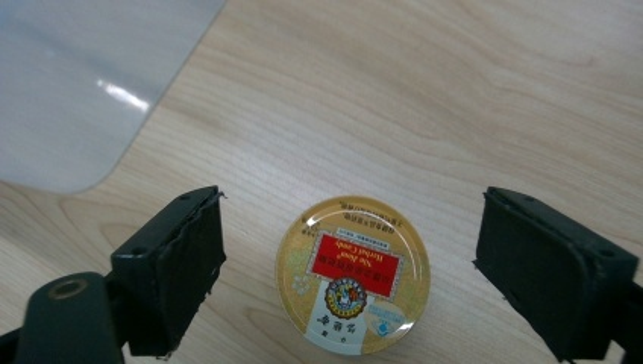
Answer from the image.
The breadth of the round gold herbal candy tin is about 6.4cm.
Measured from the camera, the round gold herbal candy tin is 13.9cm away.
